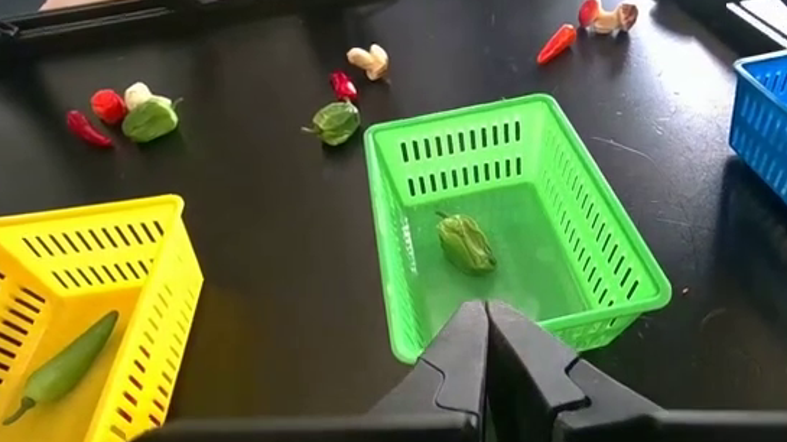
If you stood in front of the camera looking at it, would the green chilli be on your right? Yes.
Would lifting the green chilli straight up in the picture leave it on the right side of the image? No.
